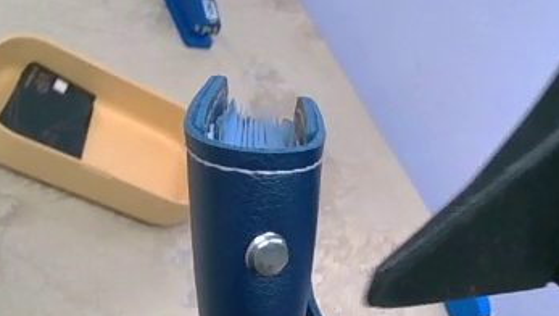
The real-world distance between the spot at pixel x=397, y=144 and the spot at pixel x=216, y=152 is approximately 75.7 centimeters.
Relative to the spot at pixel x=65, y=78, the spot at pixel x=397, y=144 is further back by 28.3 centimeters.
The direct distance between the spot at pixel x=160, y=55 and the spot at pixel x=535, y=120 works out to 51.7 centimeters.
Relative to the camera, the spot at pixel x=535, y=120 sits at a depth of 20.1 centimeters.
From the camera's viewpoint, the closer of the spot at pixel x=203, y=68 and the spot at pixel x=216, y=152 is the spot at pixel x=216, y=152.
